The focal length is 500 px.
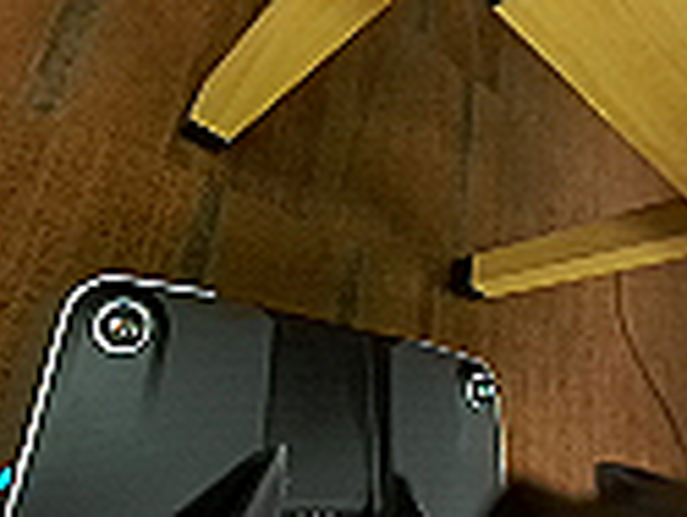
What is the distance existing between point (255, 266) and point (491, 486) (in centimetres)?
53.7

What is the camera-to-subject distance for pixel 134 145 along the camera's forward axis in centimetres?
83.7

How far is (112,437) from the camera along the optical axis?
487 millimetres

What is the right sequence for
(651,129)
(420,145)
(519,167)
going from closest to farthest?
1. (651,129)
2. (420,145)
3. (519,167)

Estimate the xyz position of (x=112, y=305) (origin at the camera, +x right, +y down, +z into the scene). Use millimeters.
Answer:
(-231, 47, 506)

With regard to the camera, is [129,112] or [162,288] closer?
[162,288]

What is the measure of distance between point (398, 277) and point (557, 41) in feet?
2.722

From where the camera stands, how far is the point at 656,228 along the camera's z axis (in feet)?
2.696

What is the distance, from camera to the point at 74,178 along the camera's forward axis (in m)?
0.777

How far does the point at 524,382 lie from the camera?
1.311m

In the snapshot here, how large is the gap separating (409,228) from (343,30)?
63.7 centimetres

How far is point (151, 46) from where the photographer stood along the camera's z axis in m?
0.886

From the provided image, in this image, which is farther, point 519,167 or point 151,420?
point 519,167

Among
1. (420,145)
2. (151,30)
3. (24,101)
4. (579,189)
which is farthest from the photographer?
(579,189)

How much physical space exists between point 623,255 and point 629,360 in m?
0.948

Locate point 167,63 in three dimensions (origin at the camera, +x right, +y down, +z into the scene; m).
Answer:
(-0.312, -0.348, 0.898)

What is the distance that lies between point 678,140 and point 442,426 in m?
0.499

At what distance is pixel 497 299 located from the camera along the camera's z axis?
1312 mm

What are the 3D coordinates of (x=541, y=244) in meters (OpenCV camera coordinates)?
(0.408, -0.028, 1.018)

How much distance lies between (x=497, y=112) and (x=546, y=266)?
0.679 metres

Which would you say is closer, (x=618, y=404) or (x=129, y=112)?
(x=129, y=112)

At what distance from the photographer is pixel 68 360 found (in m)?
0.480

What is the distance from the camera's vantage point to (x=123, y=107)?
0.840 m
